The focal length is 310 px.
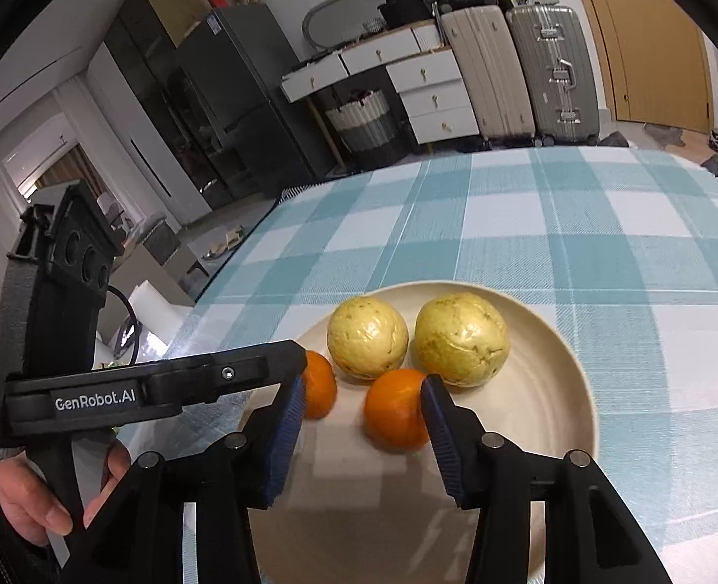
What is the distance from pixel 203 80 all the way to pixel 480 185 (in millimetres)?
2193

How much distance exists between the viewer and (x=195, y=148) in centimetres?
220.6

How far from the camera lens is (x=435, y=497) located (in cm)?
12.0

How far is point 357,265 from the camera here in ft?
0.951

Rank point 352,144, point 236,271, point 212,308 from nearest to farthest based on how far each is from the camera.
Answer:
point 212,308 → point 236,271 → point 352,144

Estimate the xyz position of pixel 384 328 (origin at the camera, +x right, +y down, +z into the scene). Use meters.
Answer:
(0.013, 0.019, 0.161)

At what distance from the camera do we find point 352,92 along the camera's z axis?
1.648 m

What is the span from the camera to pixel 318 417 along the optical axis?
17.6cm

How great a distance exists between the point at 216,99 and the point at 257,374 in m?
2.268

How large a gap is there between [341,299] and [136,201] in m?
3.462

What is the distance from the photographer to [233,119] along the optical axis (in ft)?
5.753

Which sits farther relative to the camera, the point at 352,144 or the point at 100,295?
the point at 352,144

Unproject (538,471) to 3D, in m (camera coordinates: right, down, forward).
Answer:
(0.049, 0.048, 0.061)

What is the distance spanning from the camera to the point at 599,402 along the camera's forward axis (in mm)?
115

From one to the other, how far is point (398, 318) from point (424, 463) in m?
0.081

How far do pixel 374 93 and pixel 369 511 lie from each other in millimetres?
1807

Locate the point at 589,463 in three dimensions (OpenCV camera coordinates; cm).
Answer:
(6.2, 4.5, 5.4)

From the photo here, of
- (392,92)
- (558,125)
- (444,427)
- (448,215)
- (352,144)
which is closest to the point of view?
(444,427)

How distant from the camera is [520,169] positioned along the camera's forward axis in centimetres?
29.9

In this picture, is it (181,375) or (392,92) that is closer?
(181,375)

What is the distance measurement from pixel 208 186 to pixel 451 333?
3.033 meters

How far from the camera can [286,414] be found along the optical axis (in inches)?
3.62

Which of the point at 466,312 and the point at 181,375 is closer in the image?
the point at 181,375
